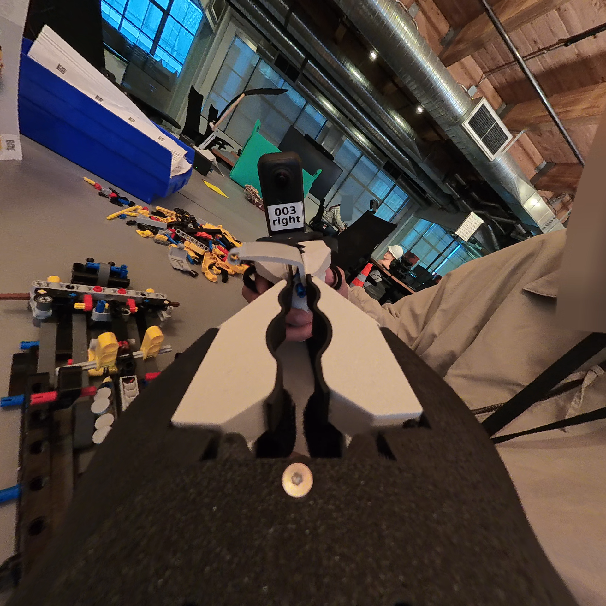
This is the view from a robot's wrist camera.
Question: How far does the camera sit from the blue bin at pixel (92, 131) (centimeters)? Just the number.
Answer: 38.5

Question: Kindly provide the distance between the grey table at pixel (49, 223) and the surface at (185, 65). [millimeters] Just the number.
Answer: 6868

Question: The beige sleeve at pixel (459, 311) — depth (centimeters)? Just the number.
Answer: 39.8

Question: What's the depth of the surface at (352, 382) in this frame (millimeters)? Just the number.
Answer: 74

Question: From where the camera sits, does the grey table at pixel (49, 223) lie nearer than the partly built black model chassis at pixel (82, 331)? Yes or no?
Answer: No

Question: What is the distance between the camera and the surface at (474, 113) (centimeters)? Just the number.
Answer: 306.1

